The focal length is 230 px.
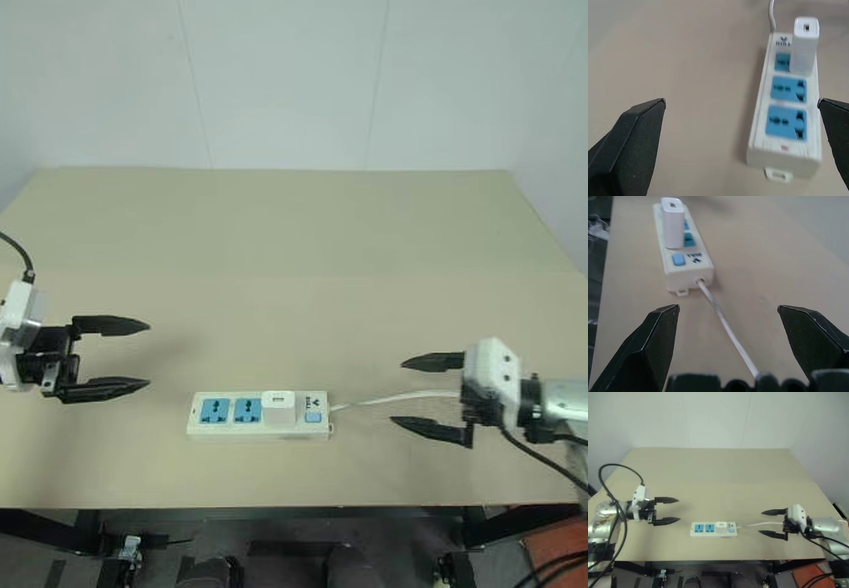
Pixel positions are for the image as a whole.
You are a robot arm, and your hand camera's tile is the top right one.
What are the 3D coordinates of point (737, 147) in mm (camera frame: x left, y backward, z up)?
(-19, -227, -48)

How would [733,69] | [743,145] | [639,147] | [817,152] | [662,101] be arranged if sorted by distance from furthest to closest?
1. [733,69]
2. [743,145]
3. [817,152]
4. [662,101]
5. [639,147]

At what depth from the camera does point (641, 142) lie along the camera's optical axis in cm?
7.5

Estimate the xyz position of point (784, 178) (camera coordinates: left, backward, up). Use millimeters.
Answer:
(-58, -206, -70)

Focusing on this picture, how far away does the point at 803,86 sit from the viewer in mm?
228

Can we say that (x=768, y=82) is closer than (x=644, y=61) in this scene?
Yes

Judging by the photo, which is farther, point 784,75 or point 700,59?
point 700,59

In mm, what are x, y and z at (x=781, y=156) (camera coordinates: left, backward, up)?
(-51, -189, -47)

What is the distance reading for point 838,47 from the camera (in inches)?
12.89

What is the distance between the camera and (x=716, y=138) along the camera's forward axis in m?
0.234

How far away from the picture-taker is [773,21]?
1.238 ft

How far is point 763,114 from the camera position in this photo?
8.16 inches

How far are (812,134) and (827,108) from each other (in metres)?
0.103

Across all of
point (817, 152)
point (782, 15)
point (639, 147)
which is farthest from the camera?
point (782, 15)

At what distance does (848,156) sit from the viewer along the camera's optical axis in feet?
0.265

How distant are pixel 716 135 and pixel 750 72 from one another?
0.101 metres

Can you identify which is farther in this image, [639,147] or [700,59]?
[700,59]

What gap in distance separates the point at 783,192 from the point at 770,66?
12.4 cm

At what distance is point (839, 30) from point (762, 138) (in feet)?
0.858

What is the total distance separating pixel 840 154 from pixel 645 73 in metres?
0.266

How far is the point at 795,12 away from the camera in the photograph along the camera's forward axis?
39.5cm

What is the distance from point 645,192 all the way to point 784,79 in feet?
0.617
